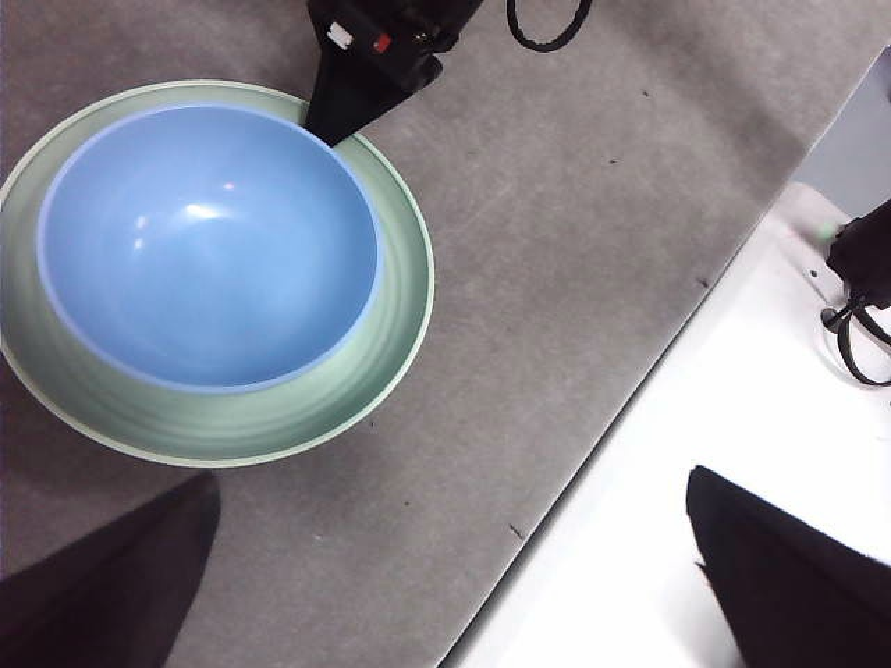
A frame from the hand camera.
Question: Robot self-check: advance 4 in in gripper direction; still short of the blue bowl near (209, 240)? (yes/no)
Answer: Yes.

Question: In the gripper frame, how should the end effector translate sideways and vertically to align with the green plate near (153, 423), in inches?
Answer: 5.5 in to the left; 2.7 in down.

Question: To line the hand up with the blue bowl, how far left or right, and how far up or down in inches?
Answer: 5.1 in to the left; 0.1 in up.

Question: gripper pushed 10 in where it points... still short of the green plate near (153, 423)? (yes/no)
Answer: No.

